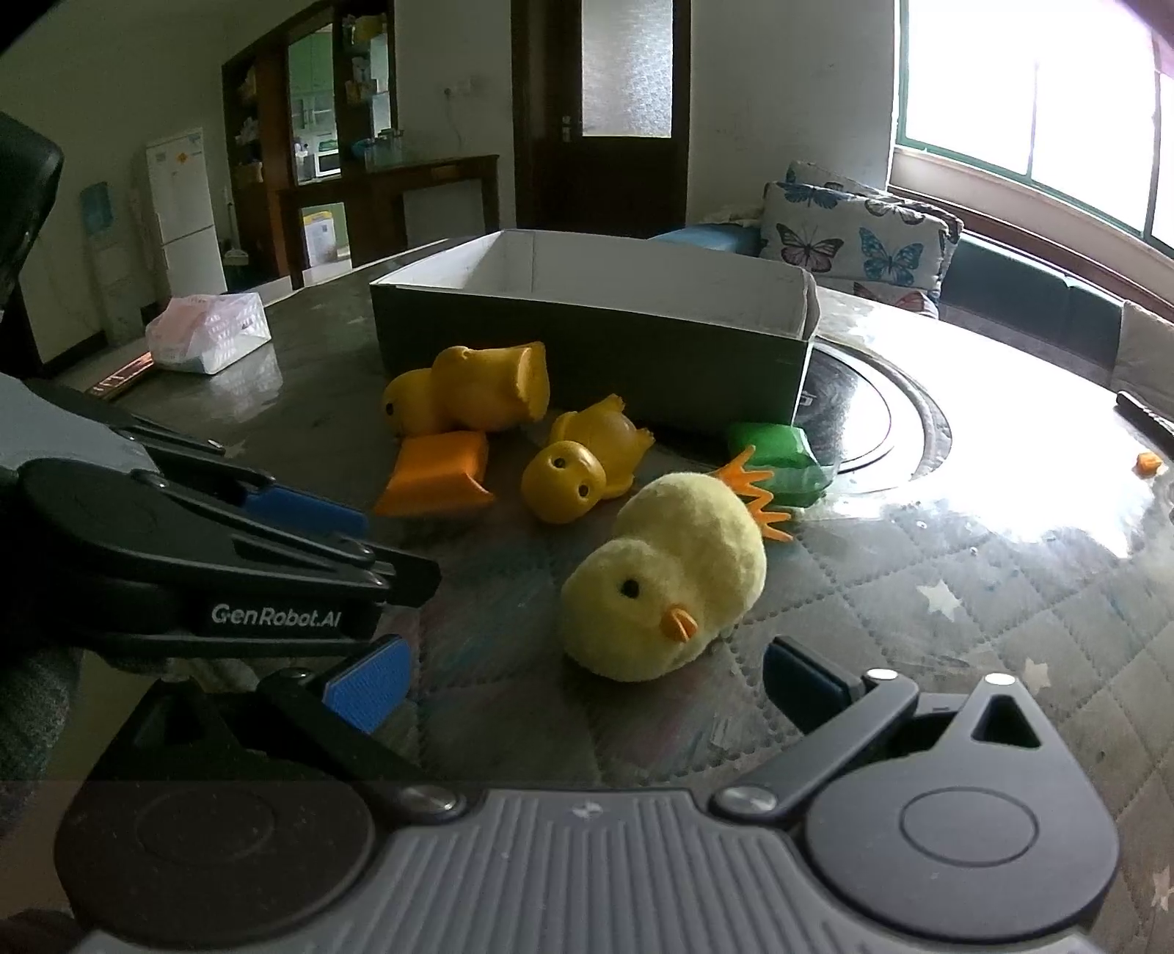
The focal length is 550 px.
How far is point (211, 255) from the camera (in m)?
3.031
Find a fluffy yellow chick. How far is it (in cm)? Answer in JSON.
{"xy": [668, 577], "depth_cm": 15.5}
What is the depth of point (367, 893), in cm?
3.9
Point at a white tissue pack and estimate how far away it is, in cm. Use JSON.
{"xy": [210, 342], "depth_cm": 38.6}
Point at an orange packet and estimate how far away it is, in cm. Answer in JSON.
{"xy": [437, 485], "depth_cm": 22.6}
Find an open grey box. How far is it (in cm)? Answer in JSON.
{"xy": [588, 331], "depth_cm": 28.3}
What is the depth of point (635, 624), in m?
0.153
